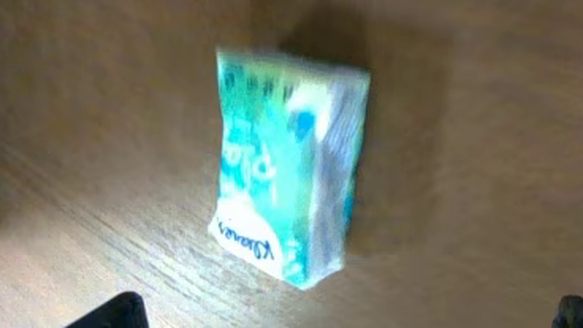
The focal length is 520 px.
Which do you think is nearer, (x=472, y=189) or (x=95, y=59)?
(x=472, y=189)

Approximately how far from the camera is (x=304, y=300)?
8.51 inches

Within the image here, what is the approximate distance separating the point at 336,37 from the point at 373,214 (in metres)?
0.065

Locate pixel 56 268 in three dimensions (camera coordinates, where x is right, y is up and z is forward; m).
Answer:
(-0.151, -0.067, 0.356)

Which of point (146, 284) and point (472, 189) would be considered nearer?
point (472, 189)

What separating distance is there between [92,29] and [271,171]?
0.538 feet

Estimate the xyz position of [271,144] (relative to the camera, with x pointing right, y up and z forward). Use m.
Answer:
(-0.006, 0.006, 0.160)

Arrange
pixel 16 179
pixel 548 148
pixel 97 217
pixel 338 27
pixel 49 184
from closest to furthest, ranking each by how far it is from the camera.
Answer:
pixel 548 148
pixel 338 27
pixel 97 217
pixel 49 184
pixel 16 179

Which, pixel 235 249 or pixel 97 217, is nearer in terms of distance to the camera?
pixel 235 249

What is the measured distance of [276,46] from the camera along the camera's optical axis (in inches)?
7.78

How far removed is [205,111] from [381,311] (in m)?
0.113

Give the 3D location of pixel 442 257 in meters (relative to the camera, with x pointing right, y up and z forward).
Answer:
(0.051, -0.031, 0.171)

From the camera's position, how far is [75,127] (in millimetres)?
304

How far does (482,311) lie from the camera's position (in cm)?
16.6

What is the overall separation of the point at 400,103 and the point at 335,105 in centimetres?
2.7

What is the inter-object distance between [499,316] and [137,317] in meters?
0.116

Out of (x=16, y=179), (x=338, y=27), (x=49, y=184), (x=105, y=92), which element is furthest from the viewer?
(x=16, y=179)

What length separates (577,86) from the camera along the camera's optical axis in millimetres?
132

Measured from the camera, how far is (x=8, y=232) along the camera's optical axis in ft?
1.286

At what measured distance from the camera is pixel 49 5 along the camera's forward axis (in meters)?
0.296

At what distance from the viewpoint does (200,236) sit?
0.826 ft

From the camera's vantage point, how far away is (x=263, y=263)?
0.177m

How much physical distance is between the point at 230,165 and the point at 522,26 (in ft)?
0.329
